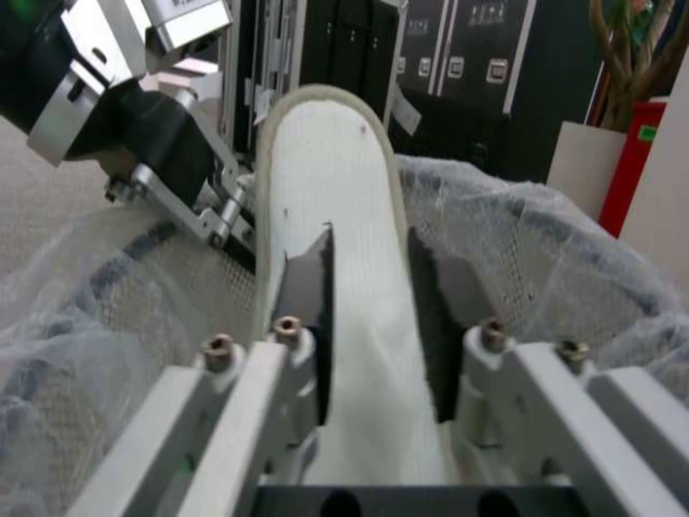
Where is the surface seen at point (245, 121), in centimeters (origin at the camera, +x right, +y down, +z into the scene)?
(-53.2, -54.5, 181.9)

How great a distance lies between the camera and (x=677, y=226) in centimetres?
107.2

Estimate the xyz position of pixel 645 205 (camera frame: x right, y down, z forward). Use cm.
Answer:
(102.0, -13.6, 115.3)

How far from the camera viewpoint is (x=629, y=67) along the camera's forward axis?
153.3cm

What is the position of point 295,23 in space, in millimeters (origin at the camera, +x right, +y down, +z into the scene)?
(-205, -724, 1403)

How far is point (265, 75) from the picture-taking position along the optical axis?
1642mm

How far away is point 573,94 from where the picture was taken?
225.1 cm

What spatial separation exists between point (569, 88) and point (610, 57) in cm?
75.6

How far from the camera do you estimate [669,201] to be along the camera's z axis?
109.2 centimetres

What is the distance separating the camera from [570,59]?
212.2 cm

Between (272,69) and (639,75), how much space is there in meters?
1.628

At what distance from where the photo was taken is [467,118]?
6.388 ft

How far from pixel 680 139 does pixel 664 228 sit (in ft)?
0.694

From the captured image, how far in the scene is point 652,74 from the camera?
1448mm

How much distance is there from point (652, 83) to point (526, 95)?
2.380 ft

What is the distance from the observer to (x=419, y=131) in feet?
5.909
